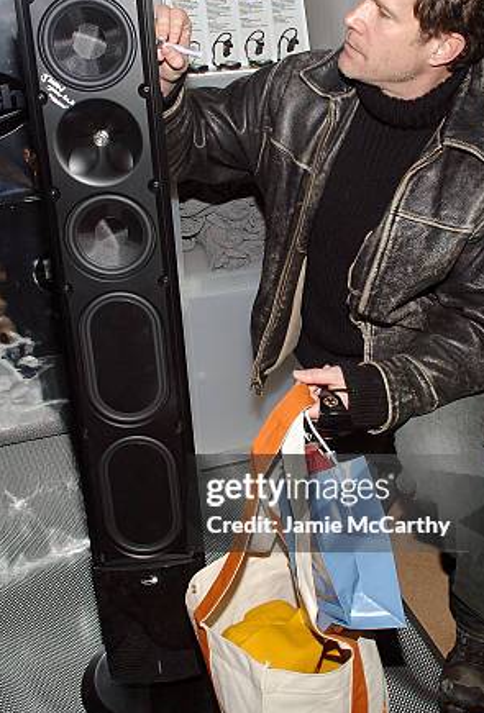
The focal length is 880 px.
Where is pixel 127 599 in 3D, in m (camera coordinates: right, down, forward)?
(-0.18, 0.38, 1.38)

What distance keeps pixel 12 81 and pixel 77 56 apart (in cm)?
106

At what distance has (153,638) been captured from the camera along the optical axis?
1.43 metres

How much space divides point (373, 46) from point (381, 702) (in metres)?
0.95

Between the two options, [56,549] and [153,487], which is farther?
[56,549]

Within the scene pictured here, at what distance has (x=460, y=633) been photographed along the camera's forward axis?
5.01 ft

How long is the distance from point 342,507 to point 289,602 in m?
0.26

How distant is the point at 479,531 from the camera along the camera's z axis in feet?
4.79

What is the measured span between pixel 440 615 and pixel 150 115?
1139 mm

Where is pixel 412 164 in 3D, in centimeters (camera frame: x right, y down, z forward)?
(27, -31, 139)

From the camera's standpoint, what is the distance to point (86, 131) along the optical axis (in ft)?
3.72

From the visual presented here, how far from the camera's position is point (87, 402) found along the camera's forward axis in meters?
1.25

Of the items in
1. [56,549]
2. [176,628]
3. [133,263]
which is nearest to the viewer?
[133,263]

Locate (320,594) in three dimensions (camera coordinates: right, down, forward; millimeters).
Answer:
(105, 316, 1178)

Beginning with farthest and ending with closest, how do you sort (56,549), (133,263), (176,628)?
(56,549) → (176,628) → (133,263)

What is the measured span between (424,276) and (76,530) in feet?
3.39

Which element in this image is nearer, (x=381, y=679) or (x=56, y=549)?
(x=381, y=679)

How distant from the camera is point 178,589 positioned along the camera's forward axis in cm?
138

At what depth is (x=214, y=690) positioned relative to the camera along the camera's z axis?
1350mm

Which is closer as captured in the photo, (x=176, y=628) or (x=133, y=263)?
(x=133, y=263)

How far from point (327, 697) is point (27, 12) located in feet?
3.06

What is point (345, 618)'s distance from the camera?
3.70ft

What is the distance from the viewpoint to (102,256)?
3.91 feet
